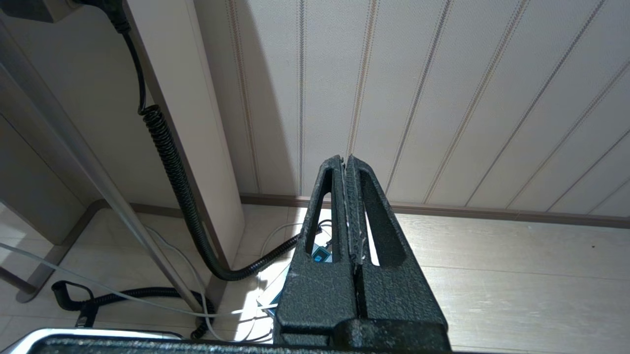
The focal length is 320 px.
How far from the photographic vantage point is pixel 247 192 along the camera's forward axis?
1011 millimetres

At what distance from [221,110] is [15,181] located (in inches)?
21.04

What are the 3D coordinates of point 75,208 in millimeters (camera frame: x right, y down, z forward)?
(-736, 92, 959)

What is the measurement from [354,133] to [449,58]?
10.49 inches

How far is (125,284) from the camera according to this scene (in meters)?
0.862

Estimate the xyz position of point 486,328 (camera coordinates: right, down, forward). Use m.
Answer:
(0.427, 0.377, 0.789)

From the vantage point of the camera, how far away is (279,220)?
1.006 m

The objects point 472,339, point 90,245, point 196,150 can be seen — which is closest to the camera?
point 196,150

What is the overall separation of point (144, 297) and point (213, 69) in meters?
0.619

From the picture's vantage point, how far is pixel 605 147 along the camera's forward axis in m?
0.749

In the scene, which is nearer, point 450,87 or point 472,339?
point 450,87

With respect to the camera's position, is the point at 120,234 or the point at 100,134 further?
the point at 120,234

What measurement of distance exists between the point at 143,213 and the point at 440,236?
0.939 m

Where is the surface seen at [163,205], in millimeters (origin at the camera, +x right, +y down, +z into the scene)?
(-477, 84, 989)

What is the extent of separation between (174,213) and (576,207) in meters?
1.225

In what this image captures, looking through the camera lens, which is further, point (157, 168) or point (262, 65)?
point (157, 168)

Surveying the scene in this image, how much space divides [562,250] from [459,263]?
12.89 inches

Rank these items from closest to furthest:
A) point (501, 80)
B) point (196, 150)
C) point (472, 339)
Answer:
point (196, 150) → point (501, 80) → point (472, 339)

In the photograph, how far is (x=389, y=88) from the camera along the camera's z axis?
0.683 meters

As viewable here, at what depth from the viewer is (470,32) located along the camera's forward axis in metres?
0.579

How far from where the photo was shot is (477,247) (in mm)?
942

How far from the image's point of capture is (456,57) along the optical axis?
619mm

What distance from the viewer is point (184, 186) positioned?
524 millimetres
